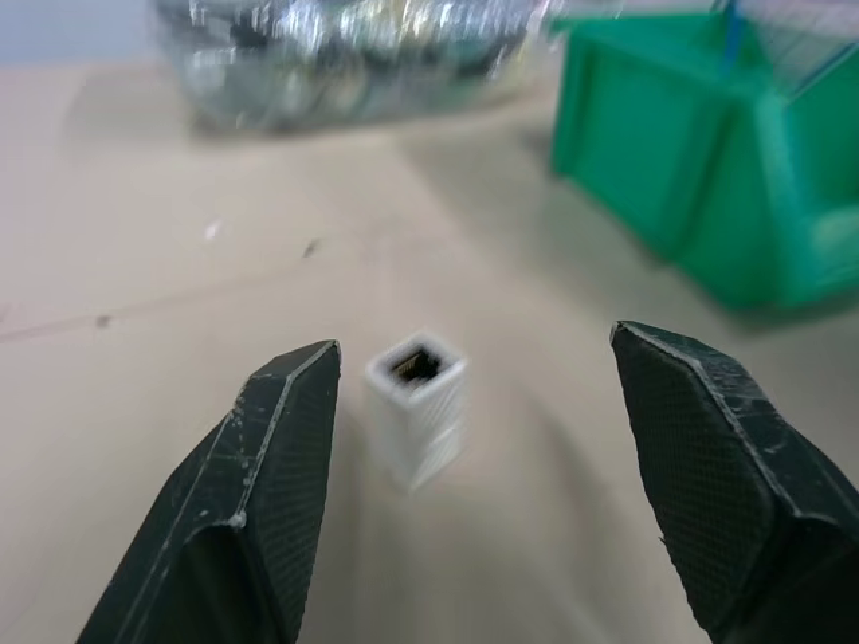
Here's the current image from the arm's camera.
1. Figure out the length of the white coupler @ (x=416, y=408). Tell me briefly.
3.9 cm, roughly.
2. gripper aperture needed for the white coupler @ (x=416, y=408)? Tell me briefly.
About 2.2 cm, judging by the image.
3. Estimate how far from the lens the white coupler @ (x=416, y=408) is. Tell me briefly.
The depth is 11.1 cm.
